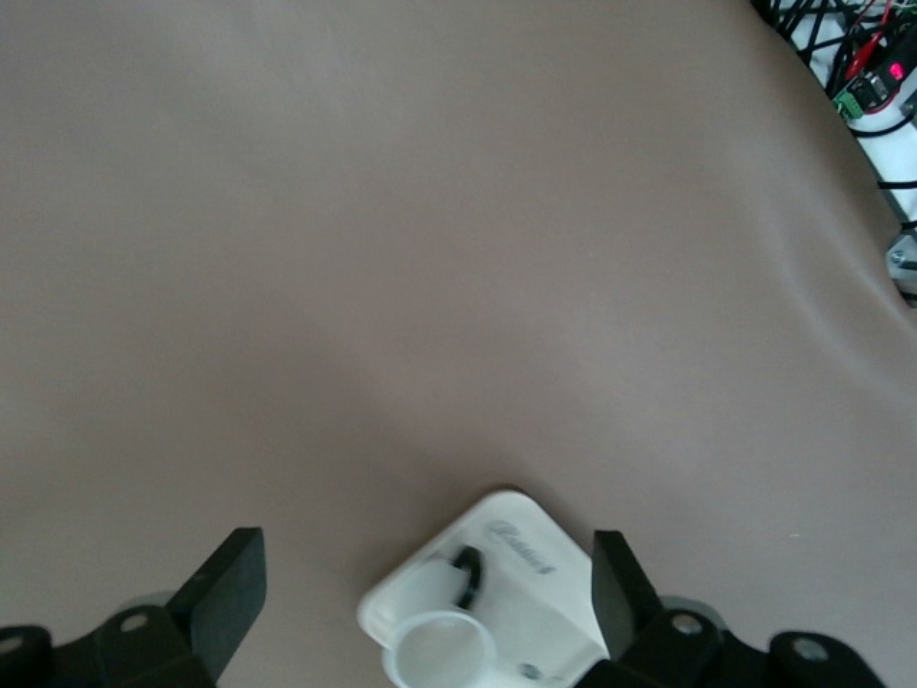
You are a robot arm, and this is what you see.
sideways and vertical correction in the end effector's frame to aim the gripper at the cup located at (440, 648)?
12 mm to the left, 260 mm down
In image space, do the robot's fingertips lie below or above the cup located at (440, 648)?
above
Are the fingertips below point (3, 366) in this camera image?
yes
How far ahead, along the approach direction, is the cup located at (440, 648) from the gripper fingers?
about 351 mm
